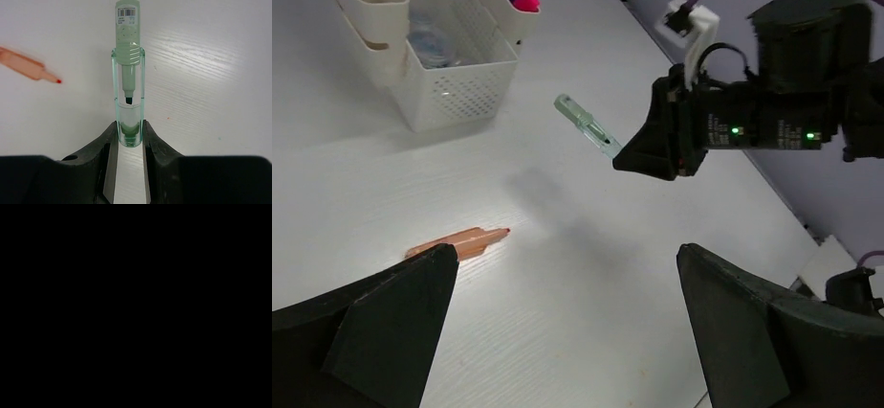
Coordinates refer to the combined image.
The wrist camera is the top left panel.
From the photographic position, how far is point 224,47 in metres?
0.233

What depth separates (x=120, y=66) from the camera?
130mm

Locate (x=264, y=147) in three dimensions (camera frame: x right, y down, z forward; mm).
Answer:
(189, 66, 246)

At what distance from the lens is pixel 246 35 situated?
0.230 meters

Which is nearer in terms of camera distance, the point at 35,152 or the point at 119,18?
the point at 119,18

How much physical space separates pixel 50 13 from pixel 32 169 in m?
0.275

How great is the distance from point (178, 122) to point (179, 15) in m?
0.152

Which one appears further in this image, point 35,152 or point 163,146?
point 35,152

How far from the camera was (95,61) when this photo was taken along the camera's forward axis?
0.808 ft

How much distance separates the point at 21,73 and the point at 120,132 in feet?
0.691

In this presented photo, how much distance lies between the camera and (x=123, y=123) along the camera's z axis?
0.139 m

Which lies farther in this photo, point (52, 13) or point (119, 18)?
point (52, 13)

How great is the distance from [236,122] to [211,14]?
0.157 meters

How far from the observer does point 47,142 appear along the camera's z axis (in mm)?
266

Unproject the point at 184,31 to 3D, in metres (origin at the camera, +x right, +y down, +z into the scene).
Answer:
(0.067, -0.101, 0.234)

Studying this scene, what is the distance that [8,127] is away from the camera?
10.50 inches

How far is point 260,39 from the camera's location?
0.751ft
